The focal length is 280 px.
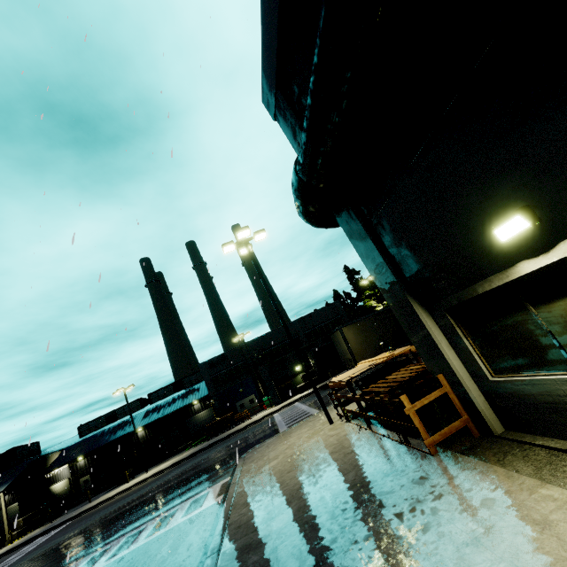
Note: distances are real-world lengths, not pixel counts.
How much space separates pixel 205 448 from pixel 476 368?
30335 mm

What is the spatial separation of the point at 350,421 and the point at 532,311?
26.1ft

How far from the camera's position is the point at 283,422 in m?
21.5

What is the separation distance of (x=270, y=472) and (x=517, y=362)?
8503 mm

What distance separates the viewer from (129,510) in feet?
56.3

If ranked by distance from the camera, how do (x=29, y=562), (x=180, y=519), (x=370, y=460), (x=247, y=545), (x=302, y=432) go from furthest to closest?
(x=29, y=562) > (x=302, y=432) > (x=180, y=519) > (x=370, y=460) > (x=247, y=545)

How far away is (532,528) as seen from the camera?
3160 mm

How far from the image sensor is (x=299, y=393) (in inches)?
1404

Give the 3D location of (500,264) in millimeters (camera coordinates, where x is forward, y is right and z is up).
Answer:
(4246, 3244, 285)

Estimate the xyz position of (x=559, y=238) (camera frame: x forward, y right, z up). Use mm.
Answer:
(3418, 3327, 539)

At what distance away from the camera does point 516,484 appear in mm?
3900

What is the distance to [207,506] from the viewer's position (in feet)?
34.7

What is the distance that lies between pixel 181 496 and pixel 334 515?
12487 mm

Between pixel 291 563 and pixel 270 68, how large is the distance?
11.1 meters

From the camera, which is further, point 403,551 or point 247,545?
point 247,545

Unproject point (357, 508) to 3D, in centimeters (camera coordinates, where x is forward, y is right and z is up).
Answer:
(517, 135, -411)

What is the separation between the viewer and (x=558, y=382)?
13.5 feet

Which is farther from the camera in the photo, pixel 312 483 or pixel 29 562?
pixel 29 562

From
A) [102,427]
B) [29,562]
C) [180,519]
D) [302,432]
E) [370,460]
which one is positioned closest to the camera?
[370,460]

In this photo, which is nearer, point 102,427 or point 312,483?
point 312,483

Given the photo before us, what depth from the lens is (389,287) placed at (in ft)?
22.6

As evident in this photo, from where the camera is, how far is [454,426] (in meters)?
5.85

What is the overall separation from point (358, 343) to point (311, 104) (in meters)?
16.0
